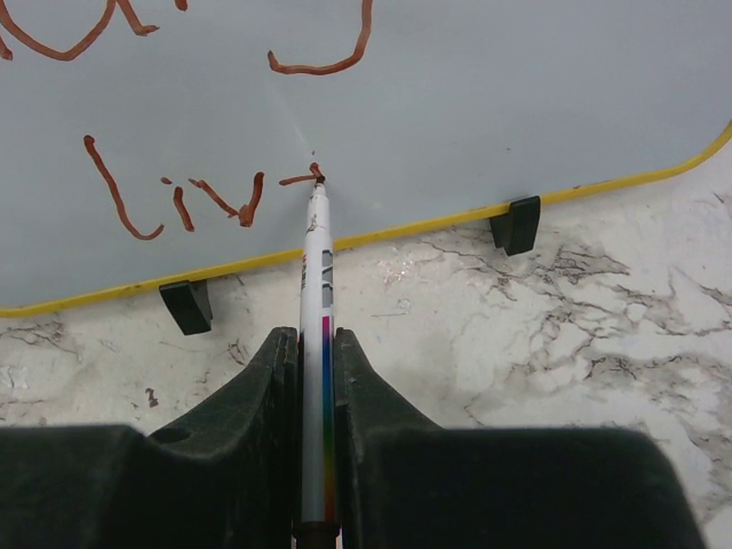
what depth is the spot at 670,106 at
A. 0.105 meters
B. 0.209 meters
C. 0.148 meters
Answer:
B.
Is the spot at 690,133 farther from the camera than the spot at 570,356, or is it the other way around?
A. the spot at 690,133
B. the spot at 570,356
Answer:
B.
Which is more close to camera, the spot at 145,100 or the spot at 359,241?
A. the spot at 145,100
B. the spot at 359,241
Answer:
A.
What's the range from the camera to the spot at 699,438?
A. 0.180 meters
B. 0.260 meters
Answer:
B.
